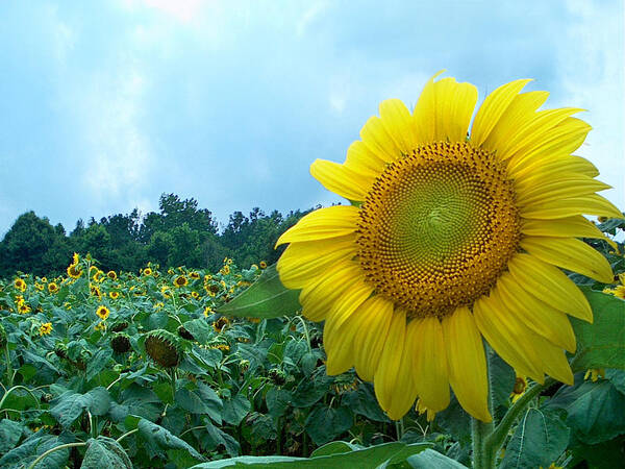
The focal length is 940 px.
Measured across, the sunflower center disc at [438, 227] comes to 114 mm.
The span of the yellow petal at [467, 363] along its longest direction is 77 mm.
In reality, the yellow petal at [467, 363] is 26 mm wide.
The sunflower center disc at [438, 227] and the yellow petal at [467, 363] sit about 105 mm from each other.
